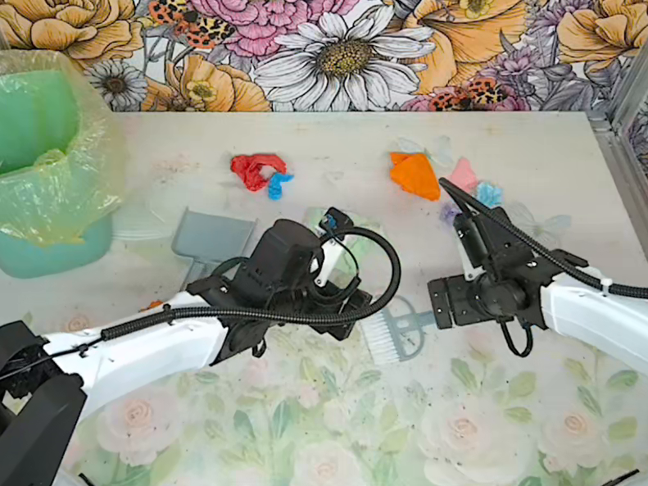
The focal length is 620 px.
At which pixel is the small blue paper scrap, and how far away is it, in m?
(274, 188), 1.109 m
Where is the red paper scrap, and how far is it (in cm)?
(247, 166), 109.6 cm
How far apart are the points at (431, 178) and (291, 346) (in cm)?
41.4
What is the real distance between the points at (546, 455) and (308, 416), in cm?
32.3
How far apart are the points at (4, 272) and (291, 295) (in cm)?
52.1
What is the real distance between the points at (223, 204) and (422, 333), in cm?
40.2
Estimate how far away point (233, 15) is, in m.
1.086
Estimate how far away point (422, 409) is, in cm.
87.4
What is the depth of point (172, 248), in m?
1.010
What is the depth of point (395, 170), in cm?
112.0
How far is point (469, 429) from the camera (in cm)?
85.9
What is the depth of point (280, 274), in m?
0.674
